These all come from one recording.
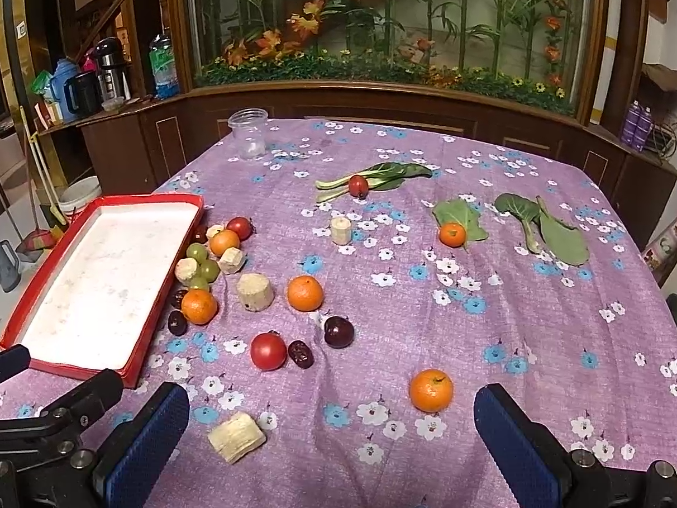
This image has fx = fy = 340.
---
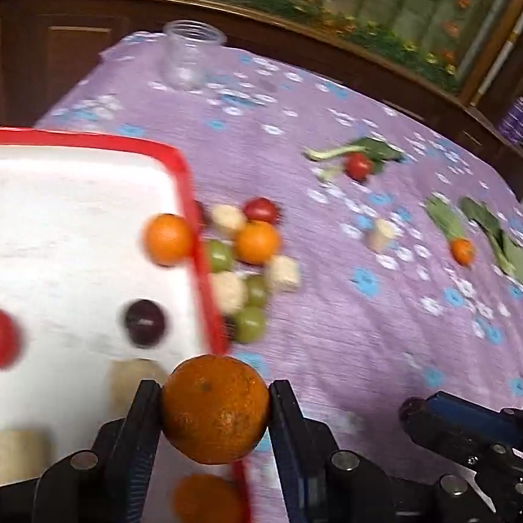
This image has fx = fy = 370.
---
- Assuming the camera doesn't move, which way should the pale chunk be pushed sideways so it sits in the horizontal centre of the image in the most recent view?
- left
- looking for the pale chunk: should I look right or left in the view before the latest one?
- left
